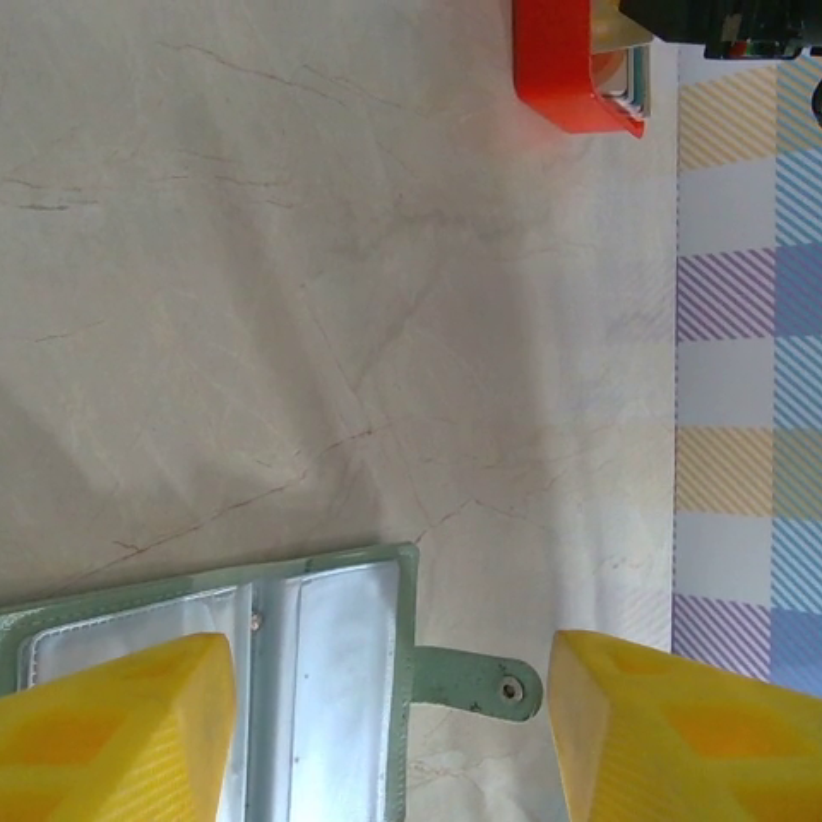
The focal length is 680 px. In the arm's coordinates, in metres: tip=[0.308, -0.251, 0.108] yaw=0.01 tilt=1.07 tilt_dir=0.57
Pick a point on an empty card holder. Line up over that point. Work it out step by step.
Empty card holder: at (326, 634)
Where the gripper would land: (49, 593)
Error right in the picture ≈ 0.084 m
Error up in the picture ≈ -0.028 m
Picture right, in the arm's axes = (cos(yaw), sin(yaw)) = (cos(0.01), sin(0.01)) = (1.000, 0.010)
Picture up, in the arm's axes = (-sin(yaw), cos(yaw)) = (-0.010, 1.000)
Move = error right × picture right + error up × picture up = 0.084 × (1.000, 0.010) + (-0.028) × (-0.010, 1.000) = (0.084, -0.027) m
Goal = tip + move = (0.308, -0.251) + (0.084, -0.027) = (0.392, -0.278) m
Length of the move = √(0.084² + (-0.027)²) = 0.088 m
Lined up to begin with (within 0.02 m)? 0.088 ≥ 0.02, so no
